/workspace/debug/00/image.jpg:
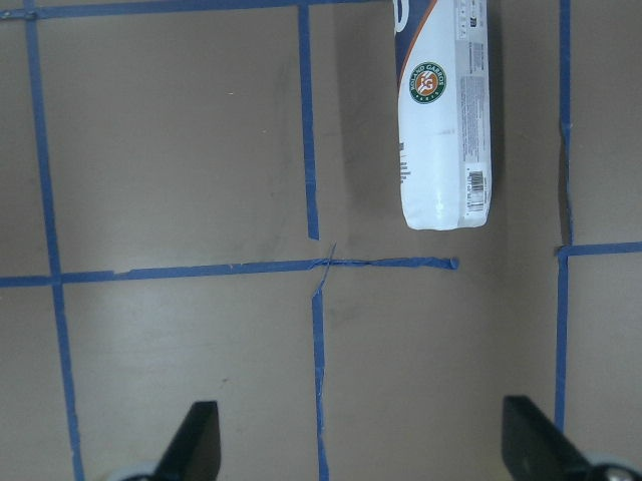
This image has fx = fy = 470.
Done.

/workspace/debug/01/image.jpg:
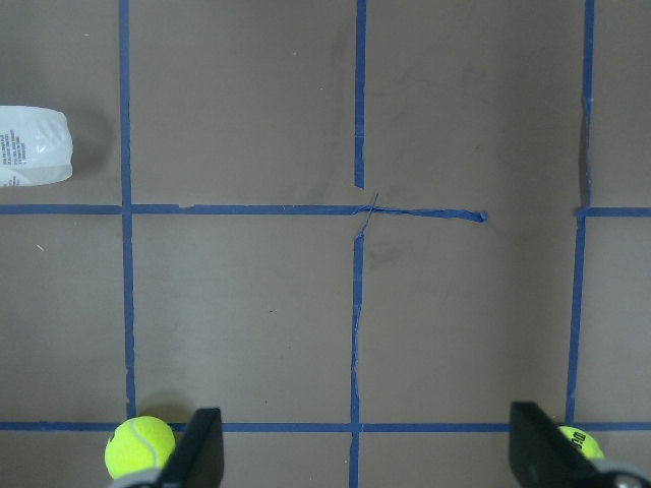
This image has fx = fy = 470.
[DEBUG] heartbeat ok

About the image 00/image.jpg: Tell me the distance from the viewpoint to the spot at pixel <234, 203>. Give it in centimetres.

43.3 cm.

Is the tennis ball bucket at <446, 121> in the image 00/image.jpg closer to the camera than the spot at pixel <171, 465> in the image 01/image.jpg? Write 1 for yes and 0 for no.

0

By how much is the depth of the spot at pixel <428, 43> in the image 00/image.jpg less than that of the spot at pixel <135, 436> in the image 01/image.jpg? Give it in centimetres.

10.6 cm.

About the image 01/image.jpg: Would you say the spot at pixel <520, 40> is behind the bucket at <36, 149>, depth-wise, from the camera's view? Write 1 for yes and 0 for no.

1

